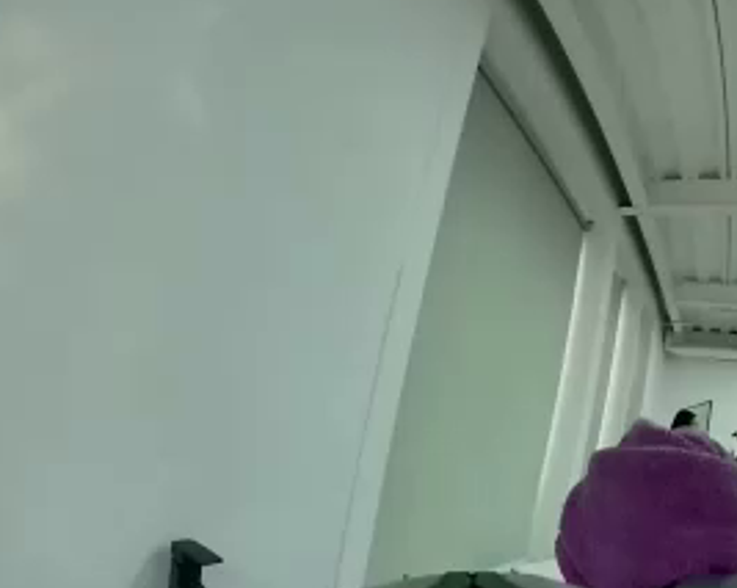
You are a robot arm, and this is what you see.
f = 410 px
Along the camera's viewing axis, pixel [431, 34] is 1124 mm out.
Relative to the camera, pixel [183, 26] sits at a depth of 678 mm.
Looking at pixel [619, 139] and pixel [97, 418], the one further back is pixel [619, 139].
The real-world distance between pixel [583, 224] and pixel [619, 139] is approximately 675 mm.
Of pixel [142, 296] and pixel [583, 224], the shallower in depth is pixel [142, 296].
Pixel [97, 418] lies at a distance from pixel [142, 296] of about 193 mm.
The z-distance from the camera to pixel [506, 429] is 1745 mm.
